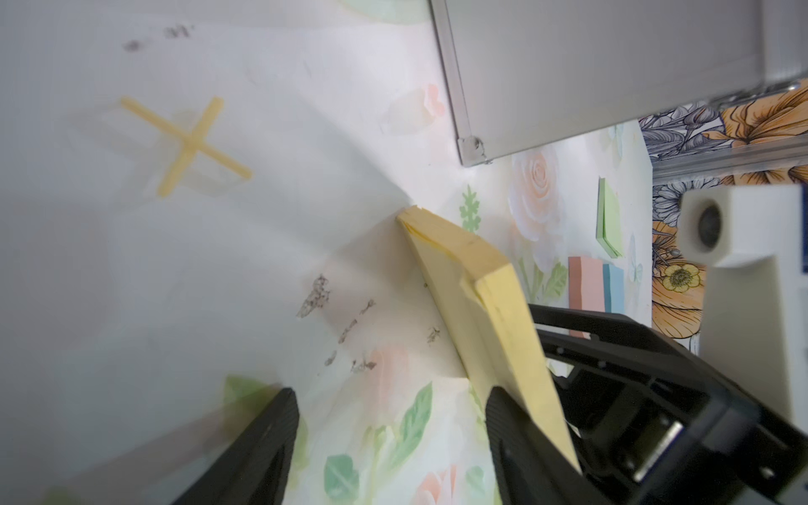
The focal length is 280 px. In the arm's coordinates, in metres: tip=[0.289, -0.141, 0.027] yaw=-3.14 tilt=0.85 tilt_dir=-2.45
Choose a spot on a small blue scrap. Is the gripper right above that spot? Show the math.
Small blue scrap: pixel (612, 274)
Spot straight below the gripper: (353, 378)
Gap right in the picture ≈ 0.387 m
Gap up in the picture ≈ 0.020 m
Picture right, in the arm's axes = (cos(yaw), sin(yaw)) = (cos(-3.14), sin(-3.14)) = (-1.000, -0.002)
Picture up, in the arm's axes = (-sin(yaw), cos(yaw)) = (0.002, -1.000)
Move = gap right × picture right + gap up × picture up = 0.387 × (-1.000, -0.002) + 0.020 × (0.002, -1.000) = (-0.387, -0.021) m
Target = tip + move = (0.289, -0.141) + (-0.387, -0.021) = (-0.098, -0.162) m
Length of the move = √((-0.387)² + (-0.021)²) = 0.388 m
Lined up (within 0.02 m)? 0.388 ≥ 0.02, so no
